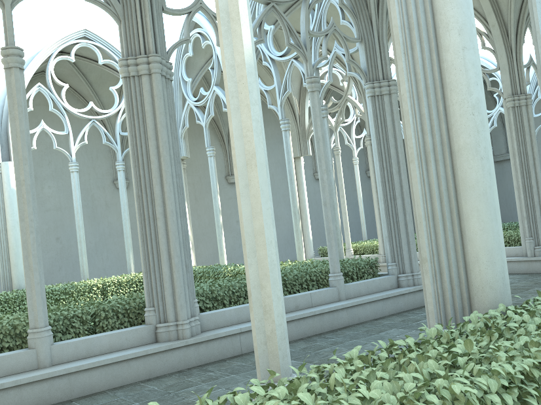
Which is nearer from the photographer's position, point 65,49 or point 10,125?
point 10,125

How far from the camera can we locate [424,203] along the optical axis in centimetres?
385

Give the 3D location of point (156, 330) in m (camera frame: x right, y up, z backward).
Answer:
(-1.46, -1.63, -7.48)

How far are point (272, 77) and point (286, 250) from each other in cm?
824

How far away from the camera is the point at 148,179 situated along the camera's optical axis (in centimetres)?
762

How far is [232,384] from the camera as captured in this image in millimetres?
6258

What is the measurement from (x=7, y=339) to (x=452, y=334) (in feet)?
18.2

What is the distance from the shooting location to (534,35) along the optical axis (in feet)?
16.9

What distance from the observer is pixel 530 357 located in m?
2.56

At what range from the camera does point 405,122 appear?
391 cm

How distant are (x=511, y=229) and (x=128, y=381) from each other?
18425 mm

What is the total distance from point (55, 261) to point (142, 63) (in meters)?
13.2

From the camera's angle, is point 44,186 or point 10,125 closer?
point 10,125

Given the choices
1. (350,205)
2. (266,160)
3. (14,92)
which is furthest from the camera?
(350,205)

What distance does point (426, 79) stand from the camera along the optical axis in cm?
390

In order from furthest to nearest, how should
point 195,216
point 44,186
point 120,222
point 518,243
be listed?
point 195,216, point 120,222, point 44,186, point 518,243

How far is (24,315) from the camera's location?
7.39 meters

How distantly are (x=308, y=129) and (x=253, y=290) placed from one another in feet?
55.0

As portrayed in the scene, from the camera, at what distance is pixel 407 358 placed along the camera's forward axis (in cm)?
264

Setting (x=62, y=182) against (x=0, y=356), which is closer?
(x=0, y=356)

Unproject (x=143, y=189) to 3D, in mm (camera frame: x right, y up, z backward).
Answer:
(-1638, 169, -7594)

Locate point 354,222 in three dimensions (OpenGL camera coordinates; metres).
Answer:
(3.93, -0.96, -27.20)

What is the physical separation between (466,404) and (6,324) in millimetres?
6105
